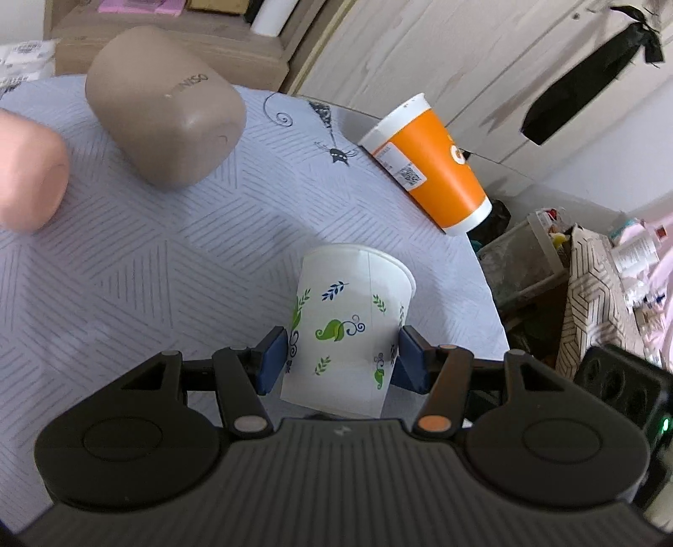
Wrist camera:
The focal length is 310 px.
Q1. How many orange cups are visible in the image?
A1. One orange cup.

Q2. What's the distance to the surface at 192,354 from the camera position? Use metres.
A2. approximately 0.151 meters

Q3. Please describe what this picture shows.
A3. The picture shows a black robotic gripper holding a white paper cup with green and blue leafy designs over a patterned cloth, with several other cups lying nearby and assorted items in the background.

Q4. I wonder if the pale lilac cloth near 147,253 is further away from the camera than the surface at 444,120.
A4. no

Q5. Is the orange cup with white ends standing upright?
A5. No, the orange cup is lying on its side.

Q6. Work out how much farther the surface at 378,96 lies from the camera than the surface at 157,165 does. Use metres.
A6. approximately 0.428 meters

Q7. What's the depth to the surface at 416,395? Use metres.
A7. approximately 0.216 meters

